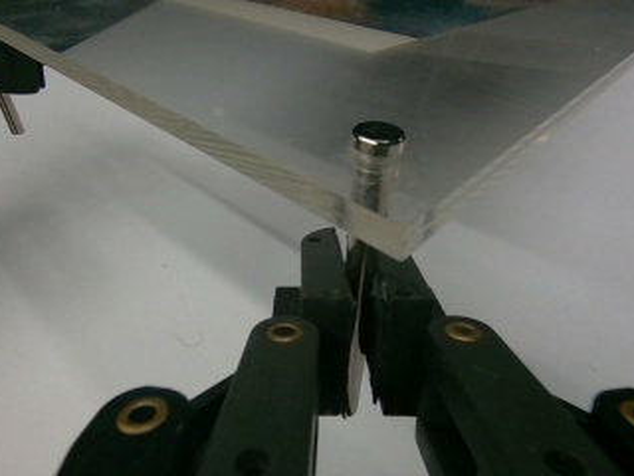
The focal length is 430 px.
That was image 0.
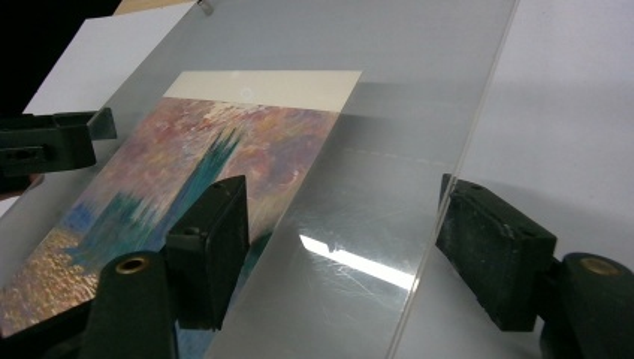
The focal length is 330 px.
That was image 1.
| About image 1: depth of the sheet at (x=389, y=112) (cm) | 14.2 |
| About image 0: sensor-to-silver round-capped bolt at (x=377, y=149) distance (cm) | 7.0 |
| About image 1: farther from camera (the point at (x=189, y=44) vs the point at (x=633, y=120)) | point at (x=189, y=44) |
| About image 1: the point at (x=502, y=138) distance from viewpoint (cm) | 12.0 |
